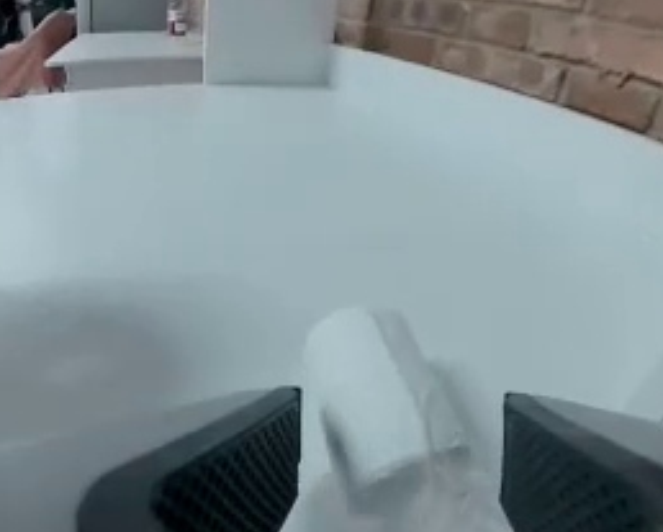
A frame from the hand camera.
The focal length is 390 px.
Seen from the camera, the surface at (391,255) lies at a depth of 23.2cm.
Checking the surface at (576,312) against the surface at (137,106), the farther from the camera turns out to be the surface at (137,106).
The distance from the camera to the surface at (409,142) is 43.5cm.
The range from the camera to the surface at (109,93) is 54.1cm.
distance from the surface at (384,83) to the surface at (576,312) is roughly 48.3cm
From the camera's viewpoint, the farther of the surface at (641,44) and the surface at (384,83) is the surface at (384,83).
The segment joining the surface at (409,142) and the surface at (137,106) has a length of 36.7cm.
